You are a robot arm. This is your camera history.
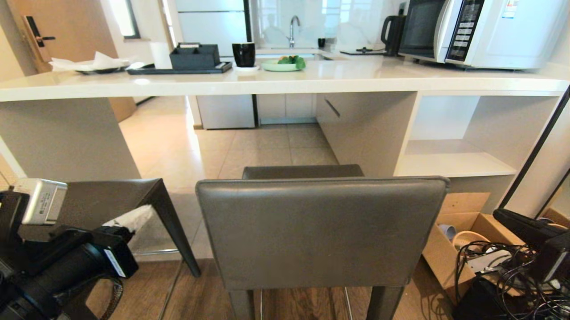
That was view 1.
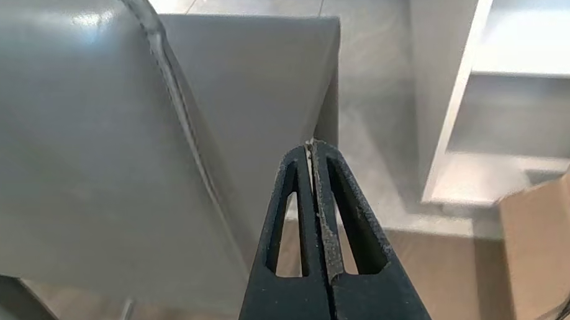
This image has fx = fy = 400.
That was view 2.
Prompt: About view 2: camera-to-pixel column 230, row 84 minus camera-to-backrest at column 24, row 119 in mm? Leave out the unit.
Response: 282

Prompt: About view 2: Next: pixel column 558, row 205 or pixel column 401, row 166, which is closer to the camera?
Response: pixel column 558, row 205

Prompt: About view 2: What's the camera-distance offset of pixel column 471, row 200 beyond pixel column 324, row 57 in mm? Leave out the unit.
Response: 399

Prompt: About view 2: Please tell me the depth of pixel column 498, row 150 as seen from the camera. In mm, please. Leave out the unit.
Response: 975

